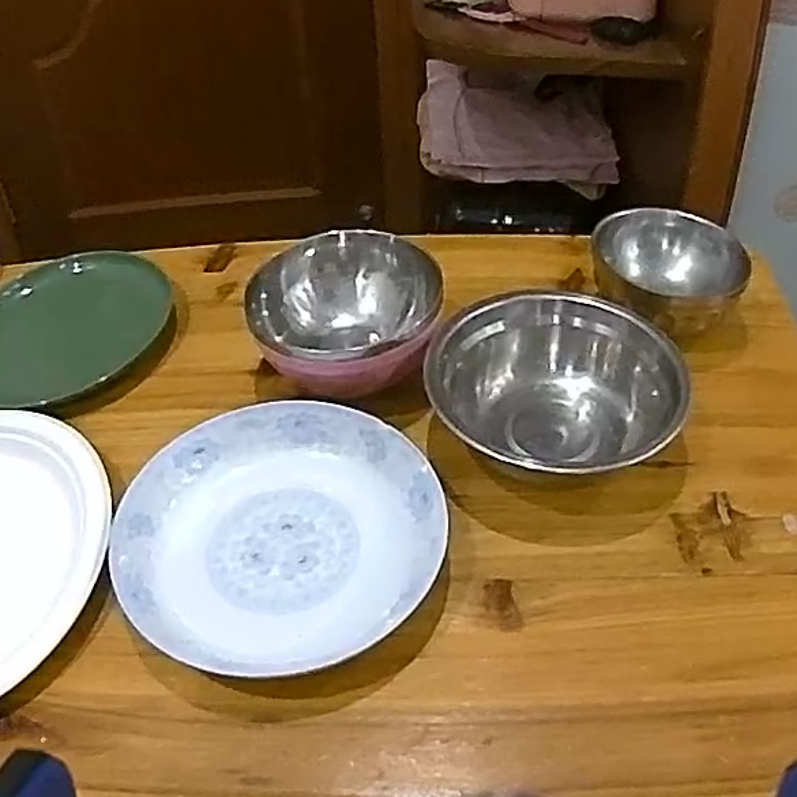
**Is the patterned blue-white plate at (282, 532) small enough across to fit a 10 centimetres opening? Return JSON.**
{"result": false}

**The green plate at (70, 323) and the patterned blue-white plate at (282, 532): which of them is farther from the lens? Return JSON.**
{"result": "green plate"}

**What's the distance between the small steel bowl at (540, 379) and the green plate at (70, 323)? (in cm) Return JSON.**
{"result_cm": 35.1}

